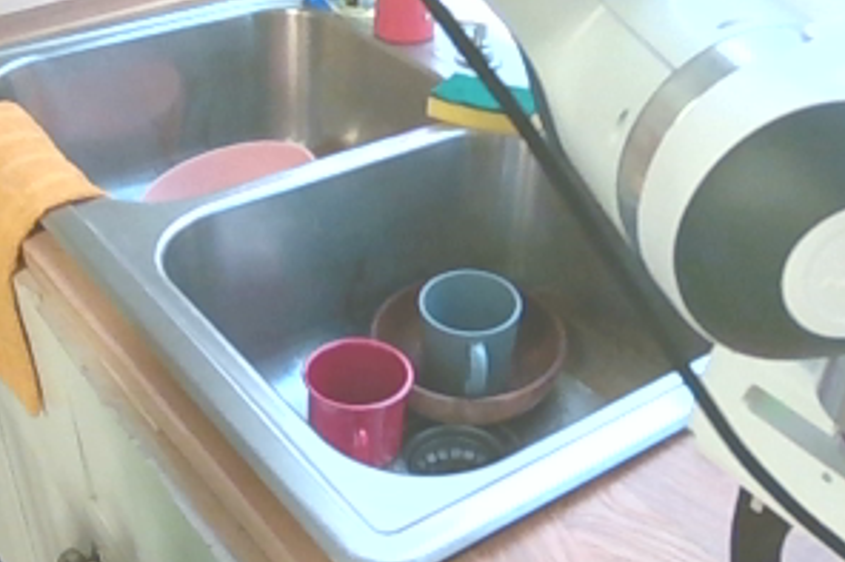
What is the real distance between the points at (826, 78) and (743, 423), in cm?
21.4
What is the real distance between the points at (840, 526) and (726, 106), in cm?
21.9
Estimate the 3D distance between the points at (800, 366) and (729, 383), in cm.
4.2
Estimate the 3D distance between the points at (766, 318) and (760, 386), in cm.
16.7
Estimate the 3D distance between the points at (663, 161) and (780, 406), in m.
0.183
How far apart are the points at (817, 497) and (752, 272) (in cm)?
18.9
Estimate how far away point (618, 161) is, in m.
0.364
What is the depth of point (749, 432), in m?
0.491
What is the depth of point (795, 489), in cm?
47.7
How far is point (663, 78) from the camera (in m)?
0.352
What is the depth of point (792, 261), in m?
0.313
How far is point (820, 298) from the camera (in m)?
0.321
